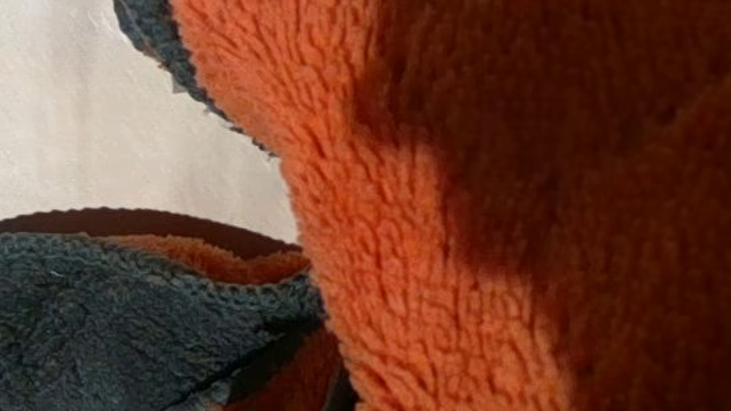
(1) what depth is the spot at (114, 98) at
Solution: 13.5 cm from the camera.
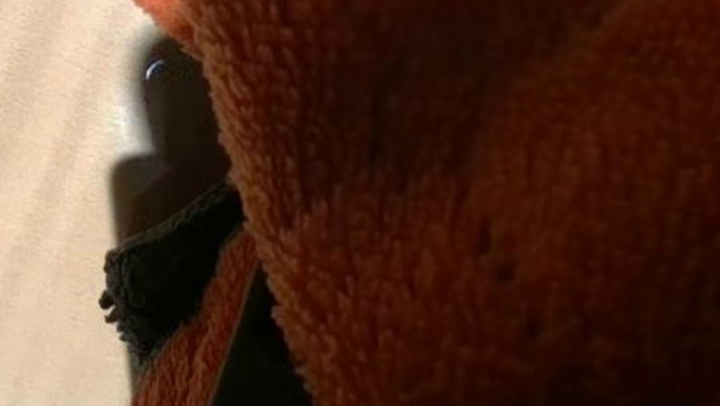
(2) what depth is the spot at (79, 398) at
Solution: 15.5 cm from the camera.
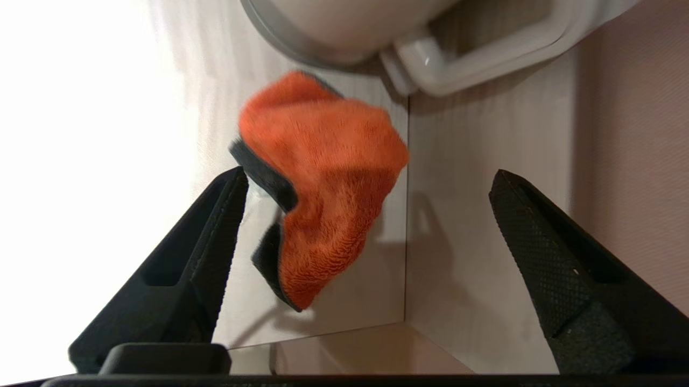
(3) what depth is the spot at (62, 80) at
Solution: 21.9 cm from the camera.
